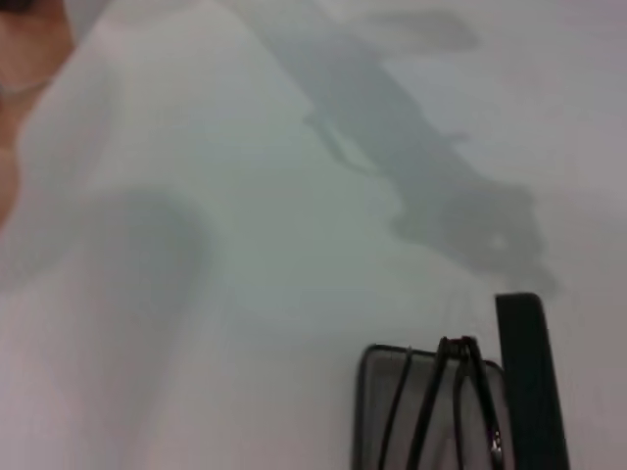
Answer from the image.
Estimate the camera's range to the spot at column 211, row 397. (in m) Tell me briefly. The estimated depth of the spot at column 211, row 397 from the camera is 0.290 m.
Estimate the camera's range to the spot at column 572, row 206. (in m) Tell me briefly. The estimated depth of the spot at column 572, row 206 from the camera is 0.384 m.
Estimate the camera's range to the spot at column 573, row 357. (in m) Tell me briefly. The estimated depth of the spot at column 573, row 357 from the camera is 0.323 m.
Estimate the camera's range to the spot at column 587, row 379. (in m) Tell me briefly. The estimated depth of the spot at column 587, row 379 from the camera is 0.317 m.
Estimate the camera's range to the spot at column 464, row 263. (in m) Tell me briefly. The estimated depth of the spot at column 464, row 263 from the camera is 0.346 m.
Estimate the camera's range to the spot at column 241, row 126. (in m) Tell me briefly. The estimated depth of the spot at column 241, row 126 from the camera is 0.381 m.
